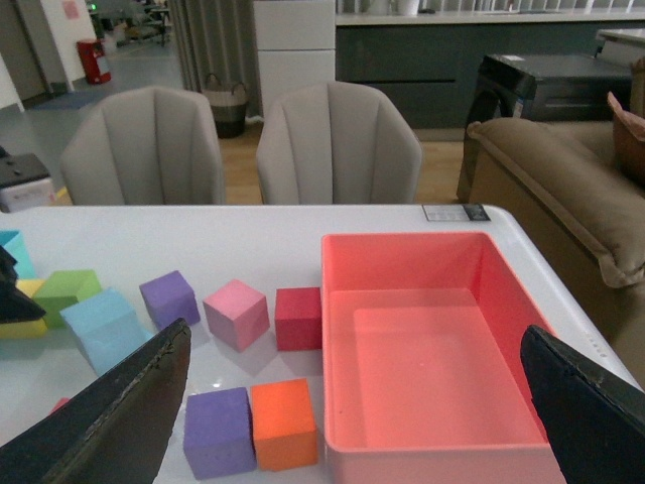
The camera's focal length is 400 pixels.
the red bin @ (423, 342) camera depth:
21.7 inches.
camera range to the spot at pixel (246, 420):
15.1 inches.
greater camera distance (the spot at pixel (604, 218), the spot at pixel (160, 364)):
The spot at pixel (604, 218).
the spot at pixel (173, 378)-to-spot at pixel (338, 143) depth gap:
38.9 inches.
